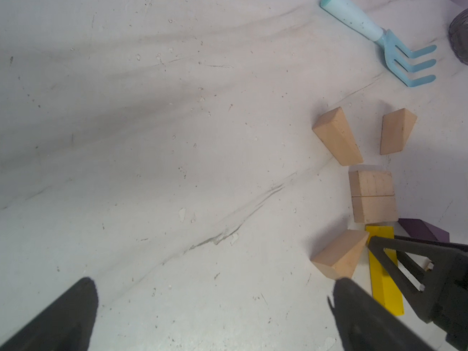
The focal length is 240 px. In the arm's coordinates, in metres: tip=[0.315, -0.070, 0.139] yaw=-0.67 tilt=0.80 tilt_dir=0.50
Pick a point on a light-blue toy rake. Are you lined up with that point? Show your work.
Light-blue toy rake: at (336, 3)
Spot straight below the gripper: (165, 255)
Offset right in the image ~ 0.209 m
Offset up in the image ~ 0.290 m
Image right, in the arm's axes = (cos(yaw), sin(yaw)) = (cos(-0.67), sin(-0.67)) = (0.784, -0.621)
Image up, in the arm's axes = (-sin(yaw), cos(yaw)) = (0.621, 0.784)
Move = offset right * image right + offset up * image up = 0.209 * (0.784, -0.621) + 0.290 * (0.621, 0.784) = (0.344, 0.098) m
Goal = tip + move = (0.315, -0.070) + (0.344, 0.098) = (0.659, 0.028) m
Length of the move = sqrt(0.344**2 + 0.098**2) = 0.358 m
Lined up (within 0.02 m)? 0.358 >= 0.02, so no
